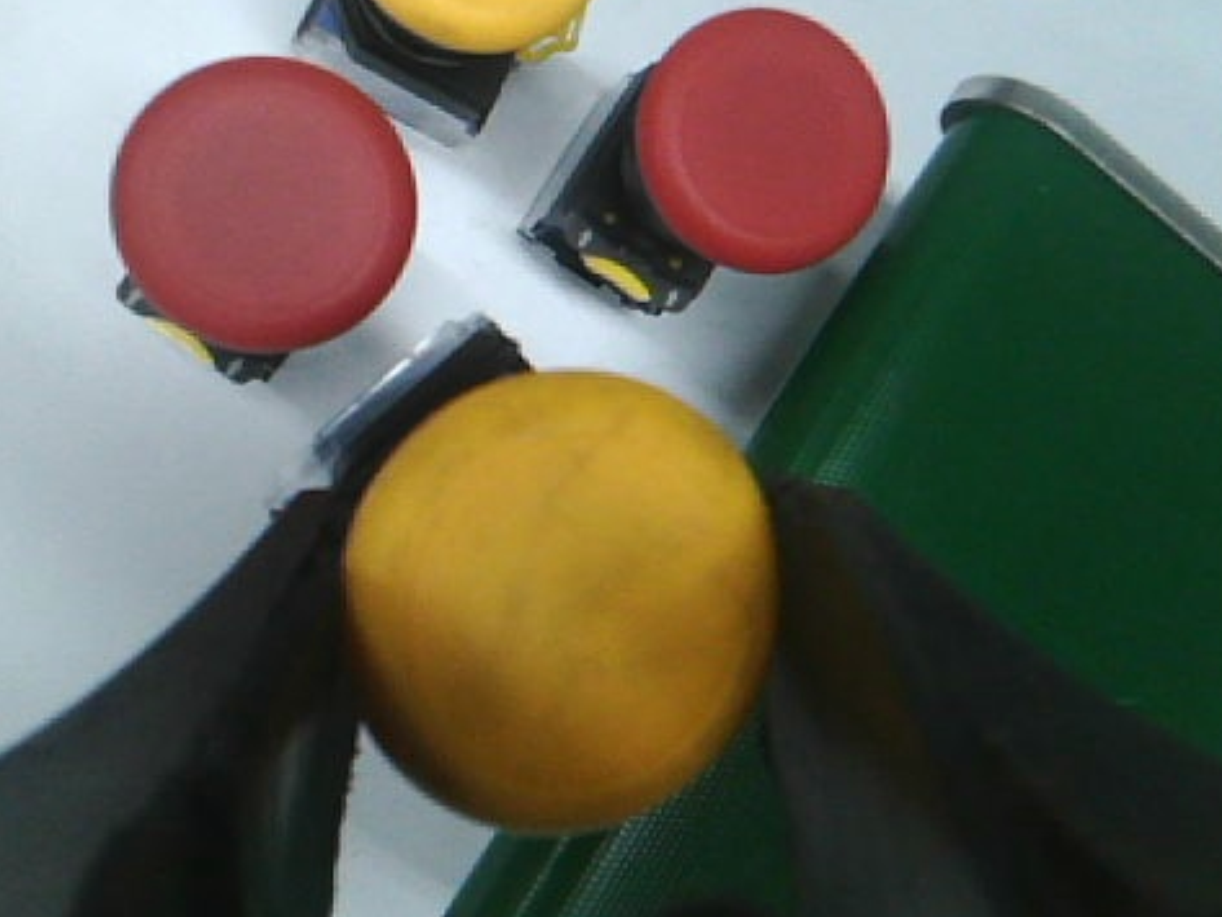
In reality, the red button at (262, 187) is 0.038 m wide.
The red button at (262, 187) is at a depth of 0.162 m.
